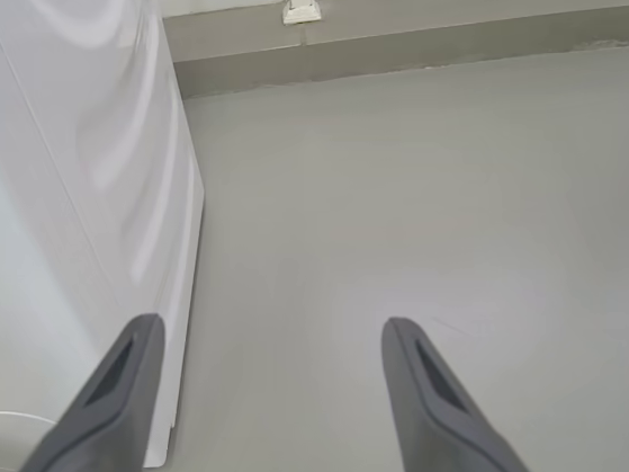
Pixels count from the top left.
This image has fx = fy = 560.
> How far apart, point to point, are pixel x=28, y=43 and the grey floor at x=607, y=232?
565 millimetres.
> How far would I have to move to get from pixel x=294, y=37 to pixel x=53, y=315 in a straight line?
690 millimetres.
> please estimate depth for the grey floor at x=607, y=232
601 millimetres.
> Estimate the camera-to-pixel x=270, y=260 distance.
609 millimetres.
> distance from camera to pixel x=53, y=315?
292 millimetres.
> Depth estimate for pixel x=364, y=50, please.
873 millimetres.
